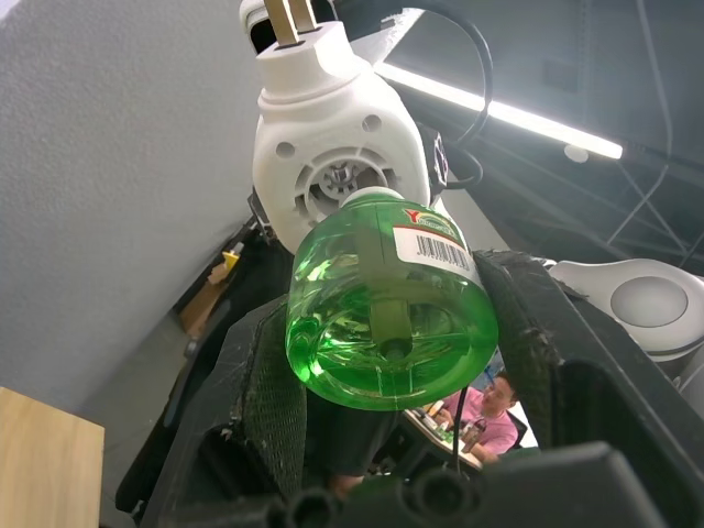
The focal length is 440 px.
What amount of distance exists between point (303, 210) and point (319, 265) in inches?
2.05

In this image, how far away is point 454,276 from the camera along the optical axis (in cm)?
8.2

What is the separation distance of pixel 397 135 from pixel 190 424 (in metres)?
0.095

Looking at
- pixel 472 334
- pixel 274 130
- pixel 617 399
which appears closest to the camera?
pixel 617 399

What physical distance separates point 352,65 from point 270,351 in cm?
8.4

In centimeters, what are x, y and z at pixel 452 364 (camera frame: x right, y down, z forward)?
(2.2, 2.3, 9.5)

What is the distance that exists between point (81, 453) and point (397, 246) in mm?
471

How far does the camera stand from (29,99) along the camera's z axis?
0.448 m

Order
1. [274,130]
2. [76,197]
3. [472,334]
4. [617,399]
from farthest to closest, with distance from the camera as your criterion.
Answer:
[76,197], [274,130], [472,334], [617,399]

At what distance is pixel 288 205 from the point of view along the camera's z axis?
0.135 meters

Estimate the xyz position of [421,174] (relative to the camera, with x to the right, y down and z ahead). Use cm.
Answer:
(2.2, -2.8, 13.9)

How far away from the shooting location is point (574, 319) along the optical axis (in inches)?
2.64

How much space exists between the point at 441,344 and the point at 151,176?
24.95 inches

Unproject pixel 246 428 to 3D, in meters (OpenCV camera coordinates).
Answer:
(-0.016, 0.025, 0.065)

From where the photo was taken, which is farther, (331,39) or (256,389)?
(331,39)

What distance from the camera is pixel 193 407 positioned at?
0.070 m

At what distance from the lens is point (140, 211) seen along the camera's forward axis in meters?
0.649

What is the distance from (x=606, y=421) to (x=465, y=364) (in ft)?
0.108

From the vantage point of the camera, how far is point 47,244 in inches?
22.16

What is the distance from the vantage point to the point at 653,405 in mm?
61

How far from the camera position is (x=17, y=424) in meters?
0.380

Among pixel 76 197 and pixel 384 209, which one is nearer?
pixel 384 209

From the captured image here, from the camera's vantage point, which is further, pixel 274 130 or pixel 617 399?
pixel 274 130
